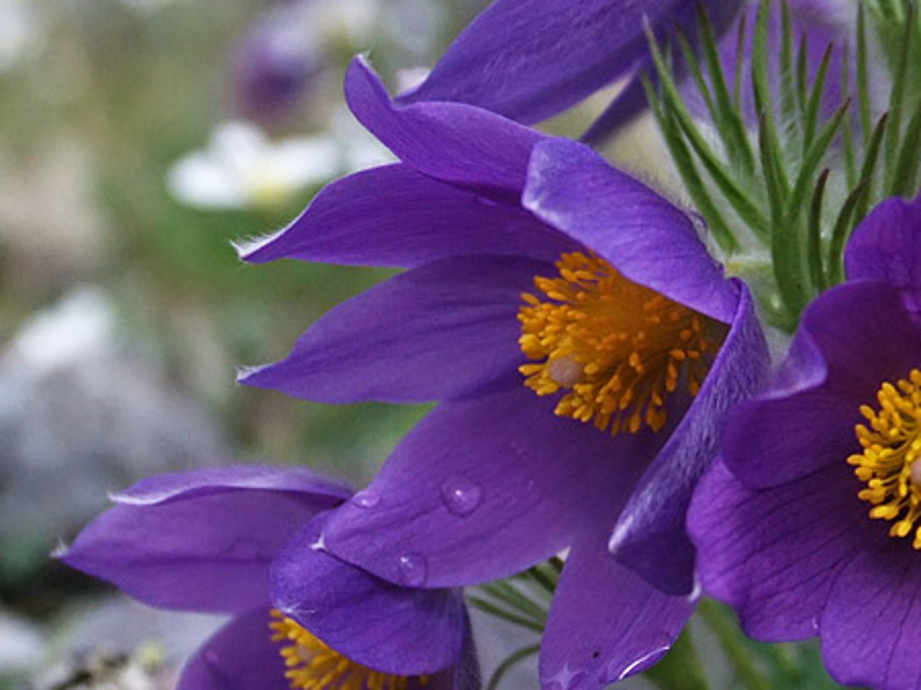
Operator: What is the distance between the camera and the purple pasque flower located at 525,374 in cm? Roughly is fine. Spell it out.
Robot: Thirty-one centimetres.
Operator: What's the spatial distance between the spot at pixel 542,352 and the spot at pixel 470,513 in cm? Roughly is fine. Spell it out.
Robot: Two centimetres.
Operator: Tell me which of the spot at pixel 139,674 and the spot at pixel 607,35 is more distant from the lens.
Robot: The spot at pixel 139,674.
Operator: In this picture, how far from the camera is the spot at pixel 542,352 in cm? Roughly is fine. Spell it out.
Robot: Thirty centimetres.
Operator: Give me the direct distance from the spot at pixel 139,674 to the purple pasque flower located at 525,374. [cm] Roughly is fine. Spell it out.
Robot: Eleven centimetres.
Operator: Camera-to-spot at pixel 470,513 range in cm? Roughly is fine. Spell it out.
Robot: Thirty-one centimetres.
